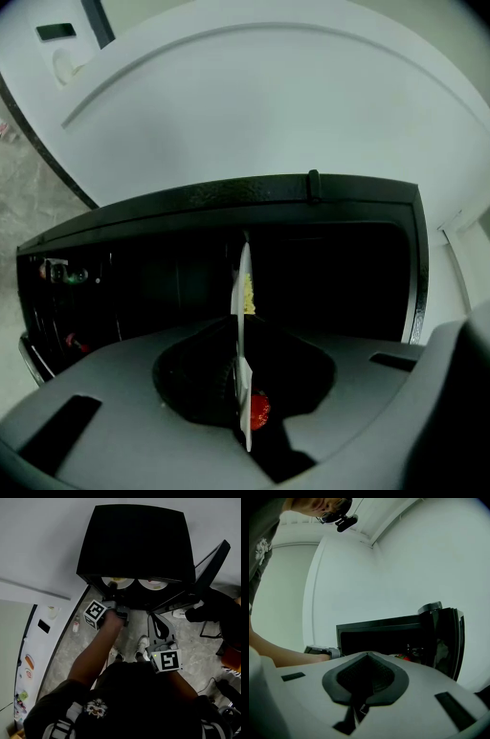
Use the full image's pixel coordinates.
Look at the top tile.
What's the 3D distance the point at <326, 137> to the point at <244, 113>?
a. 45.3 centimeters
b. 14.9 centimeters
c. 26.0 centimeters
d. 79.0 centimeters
c
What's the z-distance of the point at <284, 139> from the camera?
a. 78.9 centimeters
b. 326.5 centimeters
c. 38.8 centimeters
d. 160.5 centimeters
c
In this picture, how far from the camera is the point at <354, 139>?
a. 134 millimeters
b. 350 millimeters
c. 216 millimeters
b
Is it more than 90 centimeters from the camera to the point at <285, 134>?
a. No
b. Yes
a
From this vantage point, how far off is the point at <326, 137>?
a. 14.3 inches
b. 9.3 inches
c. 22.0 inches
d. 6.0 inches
a
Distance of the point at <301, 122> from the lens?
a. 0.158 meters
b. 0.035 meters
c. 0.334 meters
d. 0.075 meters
c
